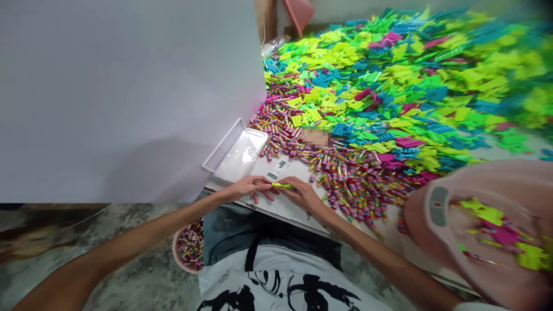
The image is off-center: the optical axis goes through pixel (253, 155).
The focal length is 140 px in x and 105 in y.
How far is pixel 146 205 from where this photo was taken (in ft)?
3.253

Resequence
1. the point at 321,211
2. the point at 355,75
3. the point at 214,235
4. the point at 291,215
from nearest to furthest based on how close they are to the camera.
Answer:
the point at 321,211 < the point at 291,215 < the point at 214,235 < the point at 355,75

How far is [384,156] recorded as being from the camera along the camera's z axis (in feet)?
1.280

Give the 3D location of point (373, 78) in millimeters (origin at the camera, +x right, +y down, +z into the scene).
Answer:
(438, -372, 498)

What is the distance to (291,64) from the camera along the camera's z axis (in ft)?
1.920

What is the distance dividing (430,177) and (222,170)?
22.24 inches

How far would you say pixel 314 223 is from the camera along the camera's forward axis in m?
0.346

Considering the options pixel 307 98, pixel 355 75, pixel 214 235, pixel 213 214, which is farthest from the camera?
pixel 355 75

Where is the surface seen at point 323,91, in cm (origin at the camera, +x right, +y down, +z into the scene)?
(26.4, -31.4, 51.4)

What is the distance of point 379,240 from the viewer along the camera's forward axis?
0.318 meters

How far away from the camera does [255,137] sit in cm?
47.0

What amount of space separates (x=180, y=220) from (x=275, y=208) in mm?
236

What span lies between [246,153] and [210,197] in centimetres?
20.5

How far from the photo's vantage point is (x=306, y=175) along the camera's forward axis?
41.5 centimetres

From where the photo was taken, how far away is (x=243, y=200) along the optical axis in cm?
39.8

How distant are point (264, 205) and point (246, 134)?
0.302m

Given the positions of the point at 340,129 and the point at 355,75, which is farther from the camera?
the point at 355,75

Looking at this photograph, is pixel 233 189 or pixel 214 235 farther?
pixel 214 235

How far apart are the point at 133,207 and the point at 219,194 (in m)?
1.093

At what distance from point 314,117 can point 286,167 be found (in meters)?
0.258

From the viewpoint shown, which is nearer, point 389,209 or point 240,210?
point 389,209

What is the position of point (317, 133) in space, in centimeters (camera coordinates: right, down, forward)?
(22.2, -9.8, 47.4)

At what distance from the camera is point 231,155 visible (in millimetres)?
438
